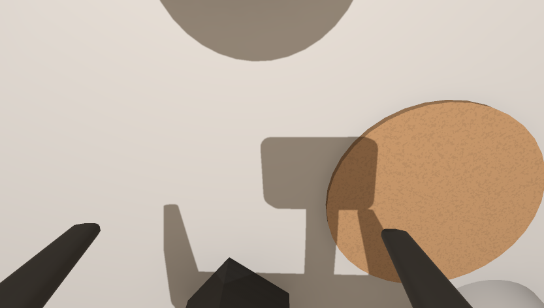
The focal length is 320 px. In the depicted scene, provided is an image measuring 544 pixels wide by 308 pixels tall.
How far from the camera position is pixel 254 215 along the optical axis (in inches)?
6.62

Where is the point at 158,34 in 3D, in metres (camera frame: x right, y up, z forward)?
(-0.047, 0.049, 0.132)

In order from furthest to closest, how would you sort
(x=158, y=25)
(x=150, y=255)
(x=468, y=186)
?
(x=150, y=255) > (x=468, y=186) > (x=158, y=25)

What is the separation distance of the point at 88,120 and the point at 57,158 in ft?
0.090

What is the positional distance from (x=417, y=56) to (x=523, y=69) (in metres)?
0.045

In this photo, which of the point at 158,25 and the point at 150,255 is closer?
the point at 158,25

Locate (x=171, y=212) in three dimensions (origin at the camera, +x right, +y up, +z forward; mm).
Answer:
(-52, -30, 168)

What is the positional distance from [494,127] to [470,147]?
0.49 inches

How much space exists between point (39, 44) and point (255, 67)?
3.58 inches

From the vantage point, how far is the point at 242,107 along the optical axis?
14.4 centimetres

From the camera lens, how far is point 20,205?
168 millimetres

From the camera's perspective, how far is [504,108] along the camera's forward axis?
142 mm

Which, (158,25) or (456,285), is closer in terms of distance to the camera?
(158,25)

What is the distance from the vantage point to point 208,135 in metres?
0.150

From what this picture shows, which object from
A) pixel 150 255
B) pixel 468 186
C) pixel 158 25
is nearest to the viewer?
pixel 158 25

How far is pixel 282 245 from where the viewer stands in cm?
17.6

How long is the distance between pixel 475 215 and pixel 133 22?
18.2 cm

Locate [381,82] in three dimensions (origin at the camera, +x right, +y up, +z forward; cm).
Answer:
(4.7, 3.1, 13.9)

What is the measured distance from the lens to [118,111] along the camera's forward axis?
0.480 ft

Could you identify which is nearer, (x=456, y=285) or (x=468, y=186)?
(x=468, y=186)

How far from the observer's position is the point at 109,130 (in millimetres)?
150

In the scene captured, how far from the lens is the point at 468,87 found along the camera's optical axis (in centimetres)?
13.9

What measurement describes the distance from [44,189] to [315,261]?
0.481ft
